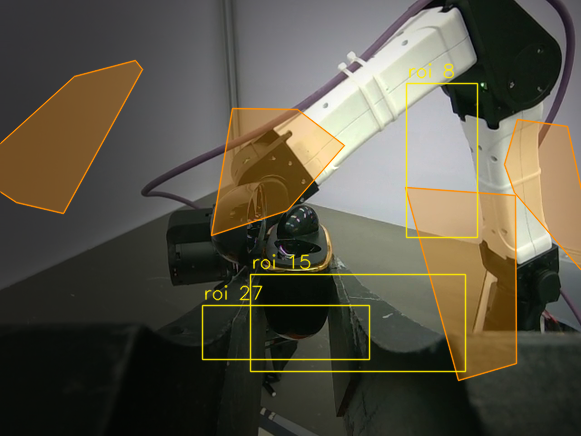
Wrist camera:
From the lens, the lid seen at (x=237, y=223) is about 109 mm away.
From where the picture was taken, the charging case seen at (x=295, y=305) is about 107 mm away.
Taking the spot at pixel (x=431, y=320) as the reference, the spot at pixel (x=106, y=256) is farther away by 162 mm.
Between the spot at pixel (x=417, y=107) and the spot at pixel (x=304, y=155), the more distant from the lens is the spot at pixel (x=417, y=107).
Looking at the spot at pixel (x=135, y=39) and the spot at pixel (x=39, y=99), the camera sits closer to the spot at pixel (x=39, y=99).
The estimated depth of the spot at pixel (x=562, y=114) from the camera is 652 mm.
